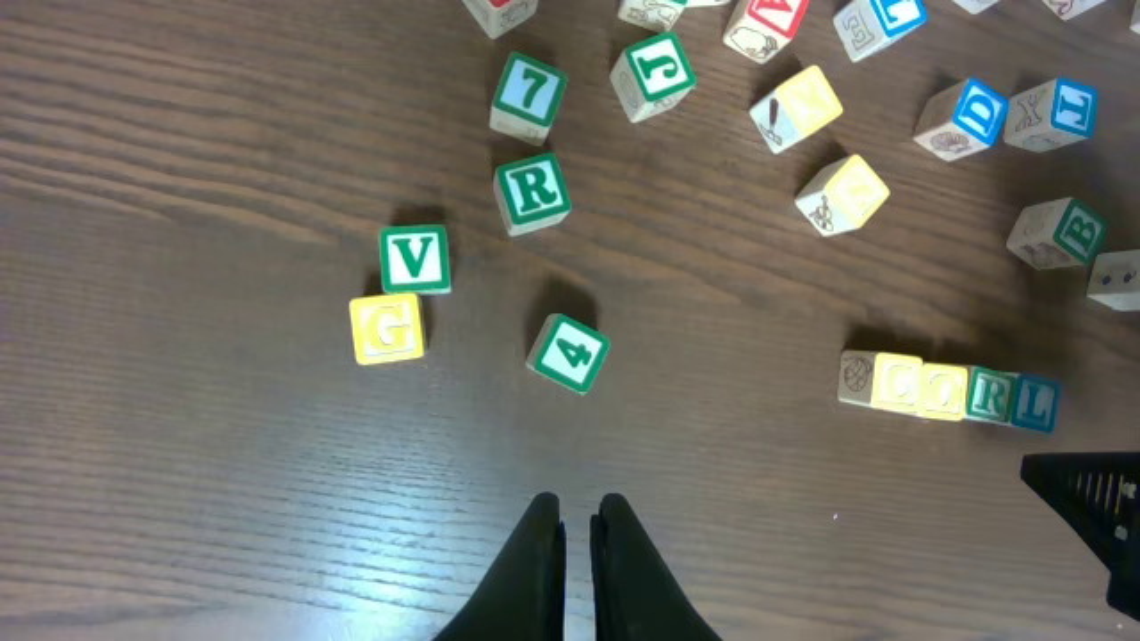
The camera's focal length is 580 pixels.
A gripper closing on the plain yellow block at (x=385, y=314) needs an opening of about 0.03 m.
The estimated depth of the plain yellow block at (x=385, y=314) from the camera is 0.26 m.
